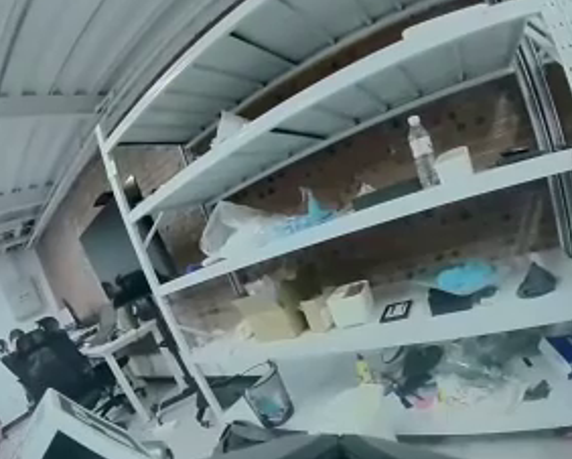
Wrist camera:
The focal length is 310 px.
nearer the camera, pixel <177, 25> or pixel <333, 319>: pixel <333, 319>
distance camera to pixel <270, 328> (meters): 1.30
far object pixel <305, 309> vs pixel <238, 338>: pixel <238, 338>
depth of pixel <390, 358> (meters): 1.40
